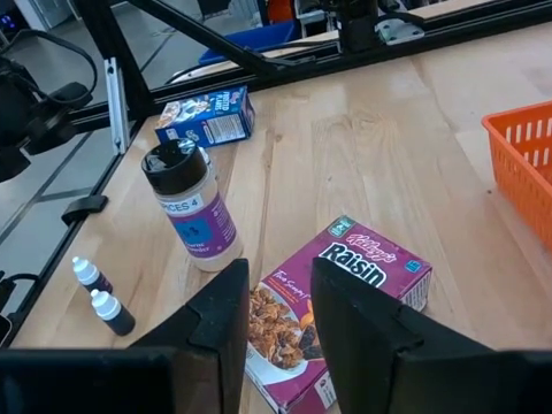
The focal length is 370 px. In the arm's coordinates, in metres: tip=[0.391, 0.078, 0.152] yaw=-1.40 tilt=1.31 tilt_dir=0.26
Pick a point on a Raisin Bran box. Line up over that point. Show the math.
Raisin Bran box: at (299, 282)
Where the gripper would land: below the image
Offset right in the image ≈ -0.005 m
Offset up in the image ≈ 0.086 m
Image right, in the arm's axes = (cos(yaw), sin(yaw)) = (cos(-1.40), sin(-1.40)) = (0.170, -0.985)
Image up, in the arm's axes = (-sin(yaw), cos(yaw)) = (0.985, 0.170)
Move = offset right × image right + offset up × image up = -0.005 × (0.170, -0.985) + 0.086 × (0.985, 0.170) = (0.084, 0.020) m
Goal = tip + move = (0.391, 0.078) + (0.084, 0.020) = (0.475, 0.098) m
Distance to move = √(0.084² + 0.020²) = 0.086 m
Lined up before the move (within 0.02 m)? 0.086 ≥ 0.02, so no
